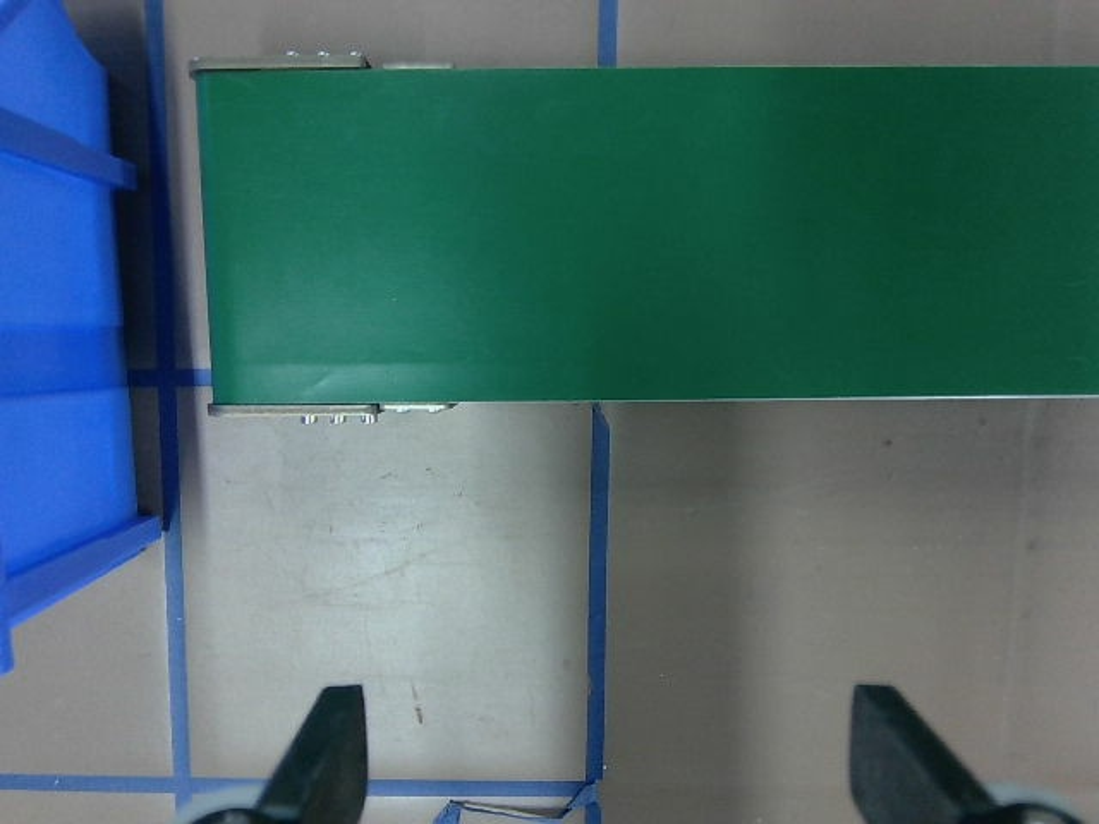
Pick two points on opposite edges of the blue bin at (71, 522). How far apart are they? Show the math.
True size ~ 26.4 cm
Edges: (79, 42), (79, 587)
Size in pixels = 587 - 42 = 545 px
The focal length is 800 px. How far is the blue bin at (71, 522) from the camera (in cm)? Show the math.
Distance = focal length * true size / size in pixels = 800 * 26.4 / 545 = 38.8 cm
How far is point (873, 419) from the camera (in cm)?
44.5
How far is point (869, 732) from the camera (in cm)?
13.7
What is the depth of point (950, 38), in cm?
42.2
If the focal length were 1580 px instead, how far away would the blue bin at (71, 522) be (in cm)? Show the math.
Distance = focal length * true size / size in pixels = 1580 * 26.4 / 545 = 76.5 cm
